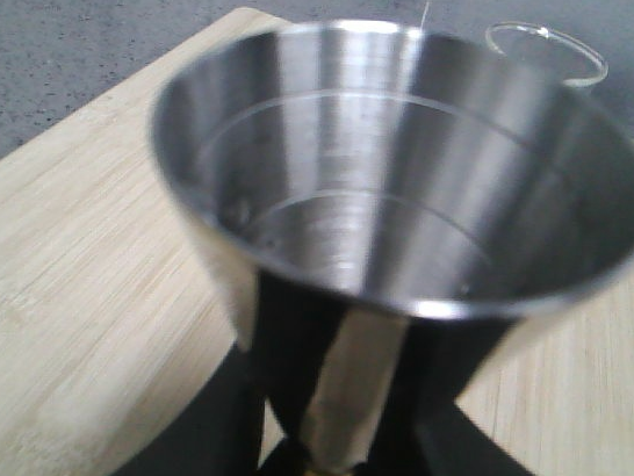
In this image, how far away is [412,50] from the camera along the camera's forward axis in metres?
0.08

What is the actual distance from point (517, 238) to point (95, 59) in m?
0.29

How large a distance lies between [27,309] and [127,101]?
119mm

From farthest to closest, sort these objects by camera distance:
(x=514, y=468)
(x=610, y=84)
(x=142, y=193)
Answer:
(x=610, y=84)
(x=142, y=193)
(x=514, y=468)

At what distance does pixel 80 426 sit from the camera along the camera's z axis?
0.15 meters

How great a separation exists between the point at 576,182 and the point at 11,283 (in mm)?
163

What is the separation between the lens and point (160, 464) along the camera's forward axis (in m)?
0.07

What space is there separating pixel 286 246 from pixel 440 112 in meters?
0.04

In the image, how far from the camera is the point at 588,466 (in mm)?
166

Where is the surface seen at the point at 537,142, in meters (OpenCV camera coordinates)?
(0.030, -0.013, 0.079)

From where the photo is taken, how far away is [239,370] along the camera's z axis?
0.289ft

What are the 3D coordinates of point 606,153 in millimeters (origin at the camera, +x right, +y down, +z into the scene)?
(35, -10, 68)

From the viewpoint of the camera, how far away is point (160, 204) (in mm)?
212

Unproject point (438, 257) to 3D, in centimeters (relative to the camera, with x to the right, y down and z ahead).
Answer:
(2.1, 0.3, 10.0)

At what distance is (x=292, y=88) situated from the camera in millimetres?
82

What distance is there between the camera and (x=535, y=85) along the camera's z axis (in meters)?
0.08

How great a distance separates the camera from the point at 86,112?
0.24 m

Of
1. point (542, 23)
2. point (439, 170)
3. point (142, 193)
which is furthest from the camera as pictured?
point (542, 23)

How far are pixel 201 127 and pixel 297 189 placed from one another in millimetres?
28

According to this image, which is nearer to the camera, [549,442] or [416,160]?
[416,160]

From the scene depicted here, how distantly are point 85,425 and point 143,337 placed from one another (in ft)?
0.10

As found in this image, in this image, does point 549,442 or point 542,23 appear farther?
point 542,23

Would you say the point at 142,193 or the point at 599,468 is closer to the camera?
the point at 599,468
